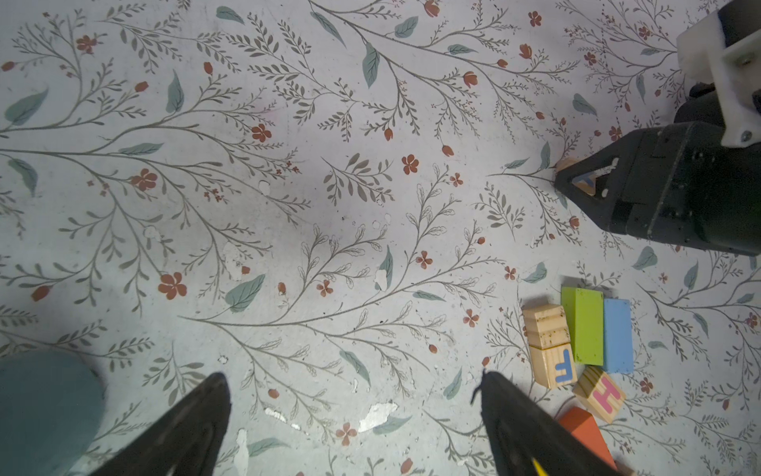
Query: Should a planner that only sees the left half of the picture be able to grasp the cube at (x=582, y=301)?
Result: no
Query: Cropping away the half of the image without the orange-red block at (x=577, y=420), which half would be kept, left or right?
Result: right
